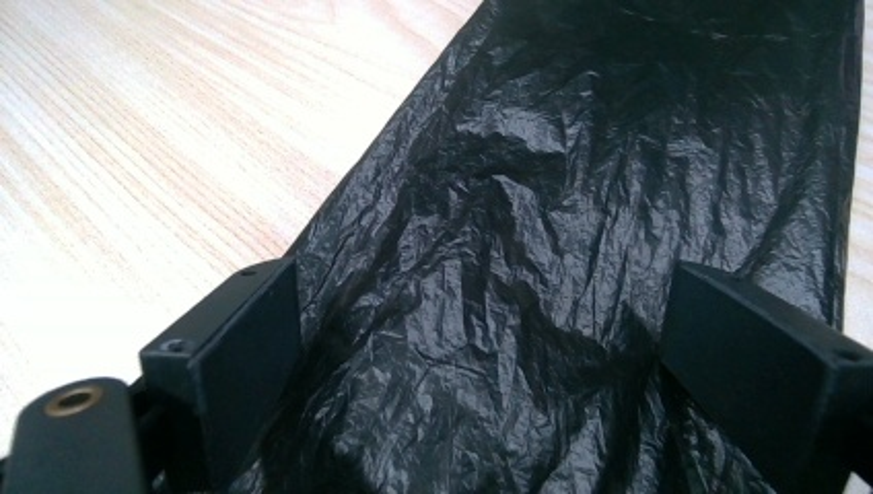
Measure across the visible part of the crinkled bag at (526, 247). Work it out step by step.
Actual size ~ 13.8 cm
Endpoints: (293, 247), (843, 247)
Size in the image = 843 - 293 = 550 px
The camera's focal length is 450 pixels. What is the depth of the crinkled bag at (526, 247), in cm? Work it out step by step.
Distance from the camera = focal length * actual size / size in the image = 450 * 13.8 / 550 = 11.3 cm
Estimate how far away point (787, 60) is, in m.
0.15
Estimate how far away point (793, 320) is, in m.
0.06
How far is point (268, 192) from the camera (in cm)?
12.2
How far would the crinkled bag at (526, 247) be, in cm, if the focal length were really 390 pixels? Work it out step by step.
Distance from the camera = focal length * actual size / size in the image = 390 * 13.8 / 550 = 9.8 cm
